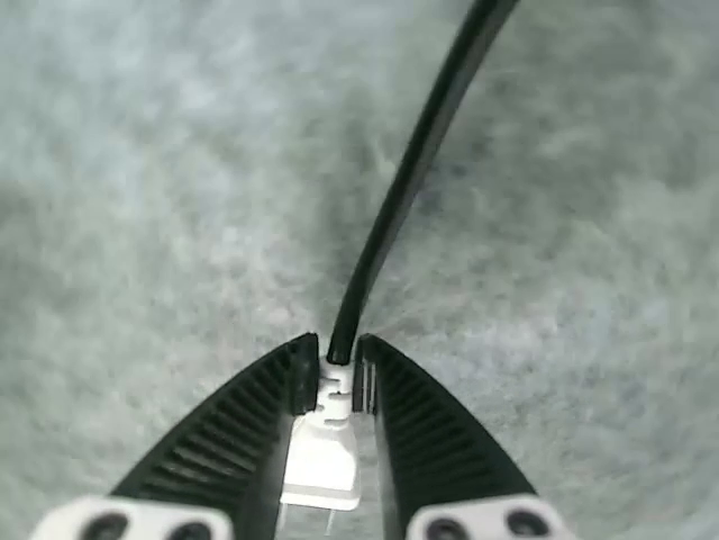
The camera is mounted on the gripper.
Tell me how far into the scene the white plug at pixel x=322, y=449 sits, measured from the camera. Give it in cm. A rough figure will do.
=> Depth: 13 centimetres.
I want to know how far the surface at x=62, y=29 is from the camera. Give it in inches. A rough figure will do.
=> Estimated at 3 inches.
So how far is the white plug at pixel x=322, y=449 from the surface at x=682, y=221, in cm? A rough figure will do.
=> About 10 centimetres.
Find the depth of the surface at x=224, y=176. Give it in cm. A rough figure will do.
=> It's 10 centimetres away.
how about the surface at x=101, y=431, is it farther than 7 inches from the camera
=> No
